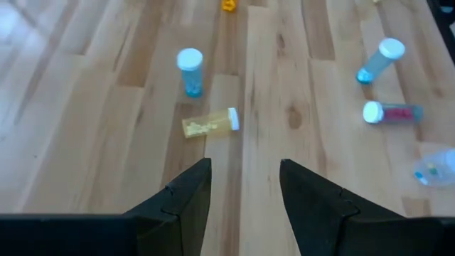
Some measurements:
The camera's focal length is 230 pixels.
If the gripper travels 70 mm the way it's pointing, do its fingertips pass the point level with the blue bottle at x=190, y=57?
Options: No | Yes
=> No
Keeping the yellow bottle at x=220, y=121 fixed, does the gripper need to slide rightward to come in line with it?
Options: Yes | No
=> No
Could you check whether the blue bottle at x=190, y=57 is right or left of the gripper in this image?
Options: left | right
=> left
If the robot picked up the blue bottle at x=190, y=57, which way would it have to carry it in the image to reach the yellow bottle at x=220, y=121, down or up?
Options: up | down
=> down
